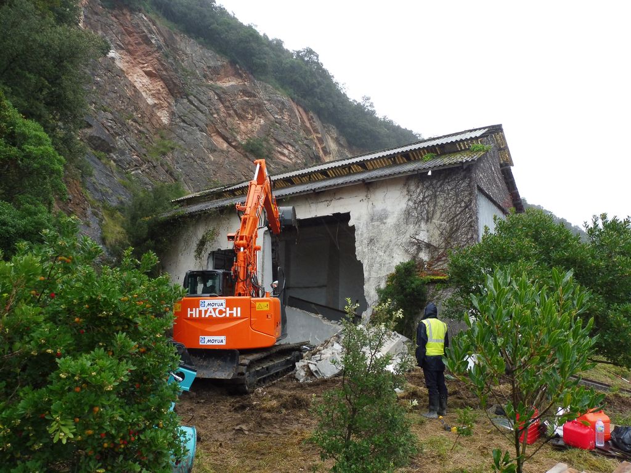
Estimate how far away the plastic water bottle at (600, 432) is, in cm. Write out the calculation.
Opposite edges: (599, 420), (599, 447)
Actual size ≈ 29.9 cm
Size in the image = 447 - 420 = 27 px
Focal length ≈ 460 px
Distance from the camera = focal length · actual size / size in the image = 460 · 29.9 / 27 = 509.4 cm
